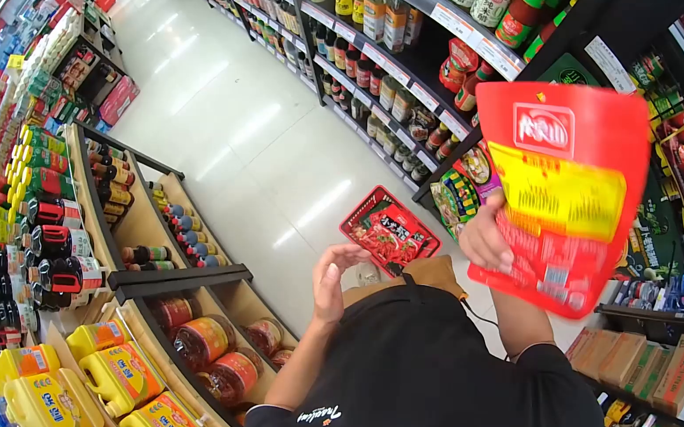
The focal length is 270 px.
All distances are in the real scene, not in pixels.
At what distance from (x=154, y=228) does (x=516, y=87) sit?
1.14 m

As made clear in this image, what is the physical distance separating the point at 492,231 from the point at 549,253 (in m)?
0.07

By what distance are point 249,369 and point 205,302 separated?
0.31m

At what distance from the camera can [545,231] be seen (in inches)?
7.25

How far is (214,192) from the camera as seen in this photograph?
4.890 ft

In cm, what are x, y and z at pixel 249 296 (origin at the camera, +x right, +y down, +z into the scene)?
(-46.0, 41.1, 125.3)

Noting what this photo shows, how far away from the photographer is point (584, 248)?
0.519 ft

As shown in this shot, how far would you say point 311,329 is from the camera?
40.5 centimetres

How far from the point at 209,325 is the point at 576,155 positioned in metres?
0.93

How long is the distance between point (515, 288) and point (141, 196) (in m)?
1.23

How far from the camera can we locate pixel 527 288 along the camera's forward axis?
24.6 cm

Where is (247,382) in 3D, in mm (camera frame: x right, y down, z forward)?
(-287, 501, 659)

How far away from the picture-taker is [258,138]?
1.54 meters

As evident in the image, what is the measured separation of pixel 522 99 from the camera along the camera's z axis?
16.5 cm

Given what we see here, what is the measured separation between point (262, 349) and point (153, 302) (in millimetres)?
465

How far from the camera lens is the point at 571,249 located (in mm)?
170

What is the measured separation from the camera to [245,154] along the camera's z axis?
1.51m

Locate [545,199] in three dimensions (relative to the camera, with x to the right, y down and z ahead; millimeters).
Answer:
(162, -12, 173)
